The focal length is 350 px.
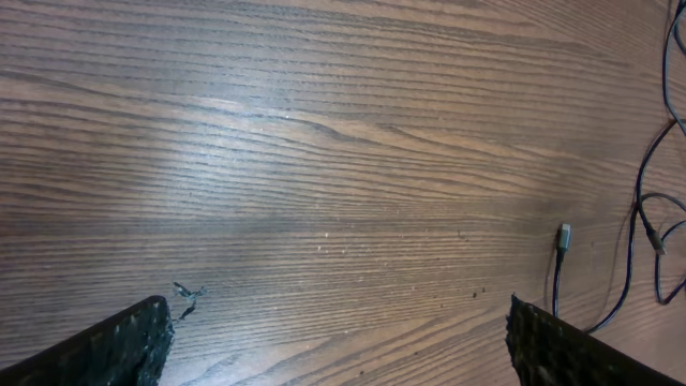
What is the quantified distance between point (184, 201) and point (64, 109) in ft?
0.245

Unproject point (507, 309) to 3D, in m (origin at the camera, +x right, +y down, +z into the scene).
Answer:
(0.170, 0.121, 0.361)

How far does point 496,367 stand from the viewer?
362mm

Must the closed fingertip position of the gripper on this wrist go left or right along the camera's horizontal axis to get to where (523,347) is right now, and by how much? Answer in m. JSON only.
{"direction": "right", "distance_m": 0.047}

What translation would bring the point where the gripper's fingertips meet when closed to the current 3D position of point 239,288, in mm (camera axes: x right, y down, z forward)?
(-68, 29, 133)

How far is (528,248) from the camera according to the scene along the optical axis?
0.368 meters

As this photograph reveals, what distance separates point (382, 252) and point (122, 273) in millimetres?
177

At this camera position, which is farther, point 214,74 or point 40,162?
point 214,74

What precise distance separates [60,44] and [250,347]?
207 mm

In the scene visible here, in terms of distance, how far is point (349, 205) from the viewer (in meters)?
0.262

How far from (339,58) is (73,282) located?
0.695ft

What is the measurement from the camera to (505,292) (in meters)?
0.357

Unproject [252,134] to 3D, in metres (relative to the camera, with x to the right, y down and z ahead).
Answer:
(-0.059, -0.038, 0.224)

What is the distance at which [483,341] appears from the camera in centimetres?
34.9

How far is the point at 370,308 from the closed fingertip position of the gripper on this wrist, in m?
0.195

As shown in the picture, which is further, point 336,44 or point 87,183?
point 336,44

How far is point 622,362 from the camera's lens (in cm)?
6.2

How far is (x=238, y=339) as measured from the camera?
23.1 cm

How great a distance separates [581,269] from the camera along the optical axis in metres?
0.420

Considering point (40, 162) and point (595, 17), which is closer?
point (40, 162)

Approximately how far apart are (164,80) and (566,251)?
1.372 feet

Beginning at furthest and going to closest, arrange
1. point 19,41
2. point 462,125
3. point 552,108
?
point 552,108 > point 462,125 > point 19,41

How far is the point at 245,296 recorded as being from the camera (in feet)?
0.758

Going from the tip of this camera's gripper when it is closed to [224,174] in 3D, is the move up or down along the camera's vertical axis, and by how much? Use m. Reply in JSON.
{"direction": "up", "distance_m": 0.046}

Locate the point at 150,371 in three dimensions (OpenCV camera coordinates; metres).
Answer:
(-0.048, 0.044, 0.085)

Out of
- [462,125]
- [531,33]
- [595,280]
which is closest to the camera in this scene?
[462,125]

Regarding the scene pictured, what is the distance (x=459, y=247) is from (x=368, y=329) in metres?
0.112
